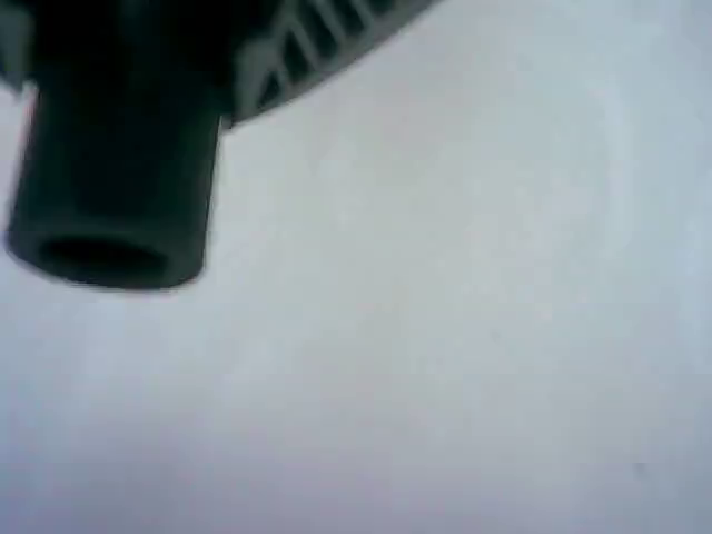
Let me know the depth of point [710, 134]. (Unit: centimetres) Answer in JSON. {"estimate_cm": 16.8}
